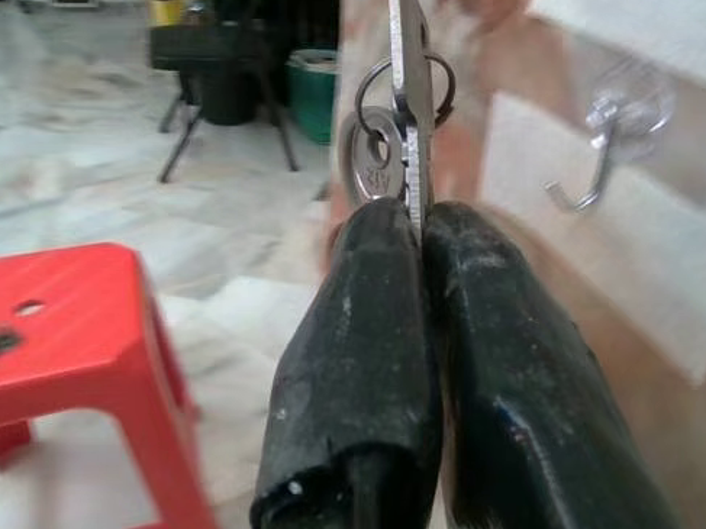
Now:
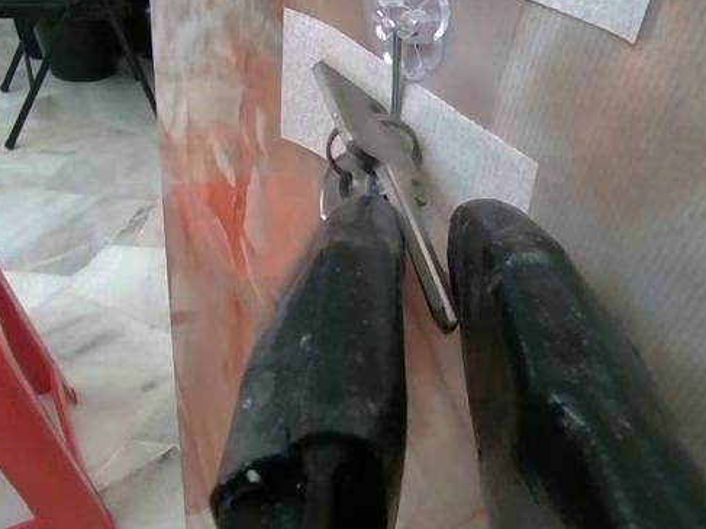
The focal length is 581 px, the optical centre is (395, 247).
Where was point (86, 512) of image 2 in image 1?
[202, 524]
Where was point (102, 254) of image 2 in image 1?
[232, 283]
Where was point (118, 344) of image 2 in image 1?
[239, 369]
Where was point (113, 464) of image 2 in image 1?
[227, 482]
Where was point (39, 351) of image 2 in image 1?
[175, 368]
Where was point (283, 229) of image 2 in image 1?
hidden
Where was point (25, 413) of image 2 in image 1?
[163, 424]
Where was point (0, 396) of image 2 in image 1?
[146, 405]
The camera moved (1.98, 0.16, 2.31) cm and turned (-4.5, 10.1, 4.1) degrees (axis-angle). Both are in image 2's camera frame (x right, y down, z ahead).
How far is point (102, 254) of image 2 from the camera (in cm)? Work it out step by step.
In image 1: (232, 283)
Lens distortion: small
Corrected for the turn = (232, 283) rotated by (4.5, -10.1, -4.1) degrees = (117, 254)
Parallax in x = 117 - 102 = 15 px
Pixels from centre = 117 - 395 = -278 px
Depth = (focal length × move right - pixels from centre × move ahead) / parallax = (581 × 1.98 - (-278) × 2.31) / 15 = (1150.38 - (-642.18)) / 15 = 1792.56 / 15 = 119.5 cm
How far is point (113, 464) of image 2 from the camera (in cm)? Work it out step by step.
In image 1: (227, 482)
Lens distortion: small
Corrected for the turn = (227, 482) rotated by (4.5, -10.1, -4.1) degrees = (133, 459)
Parallax in x = 133 - 113 = 20 px
Pixels from centre = 133 - 395 = -262 px
Depth = (focal length × move right - pixels from centre × move ahead) / parallax = (581 × 1.98 - (-262) × 2.31) / 20 = (1150.38 - (-605.22)) / 20 = 1755.6 / 20 = 87.8 cm
